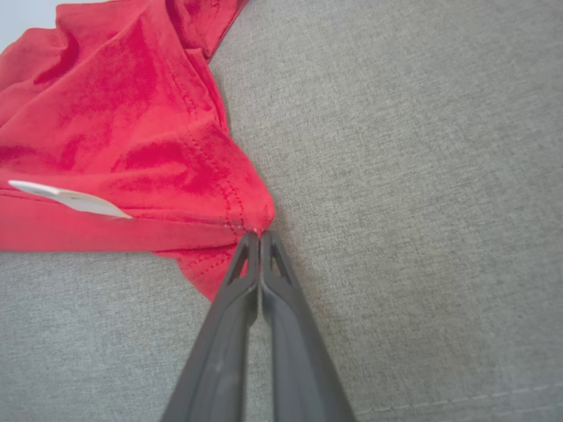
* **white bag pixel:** not in view
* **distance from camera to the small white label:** 6 inches
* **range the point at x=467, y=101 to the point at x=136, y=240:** 6 inches
